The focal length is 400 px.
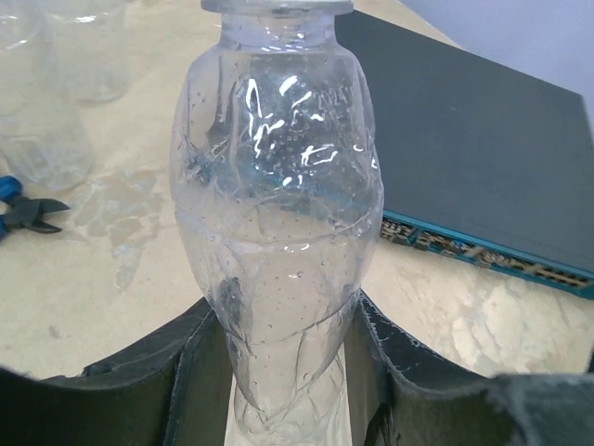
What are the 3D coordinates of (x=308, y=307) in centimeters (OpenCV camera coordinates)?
(0.3, 1.9, 9.2)

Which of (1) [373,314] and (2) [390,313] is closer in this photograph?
(1) [373,314]

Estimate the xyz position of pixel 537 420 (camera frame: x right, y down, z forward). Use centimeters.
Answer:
(1.9, 1.6, 3.1)

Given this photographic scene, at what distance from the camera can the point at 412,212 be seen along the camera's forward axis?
0.372 meters

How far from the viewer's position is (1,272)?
310mm

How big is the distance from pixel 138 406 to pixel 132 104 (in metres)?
0.407

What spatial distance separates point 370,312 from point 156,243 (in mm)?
277

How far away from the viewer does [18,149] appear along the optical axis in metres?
0.298

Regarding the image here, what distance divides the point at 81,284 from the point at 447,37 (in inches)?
25.52

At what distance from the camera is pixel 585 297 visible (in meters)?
0.423

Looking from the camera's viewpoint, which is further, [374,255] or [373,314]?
[374,255]

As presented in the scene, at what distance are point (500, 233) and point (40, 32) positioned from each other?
401 millimetres

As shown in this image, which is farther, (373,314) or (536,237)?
(536,237)

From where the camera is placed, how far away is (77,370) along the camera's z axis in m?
0.290

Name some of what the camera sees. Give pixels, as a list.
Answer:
- clear bottle (280, 214)

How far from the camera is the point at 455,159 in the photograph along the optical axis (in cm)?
41.8

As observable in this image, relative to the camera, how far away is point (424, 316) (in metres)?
0.372

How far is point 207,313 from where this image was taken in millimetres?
111
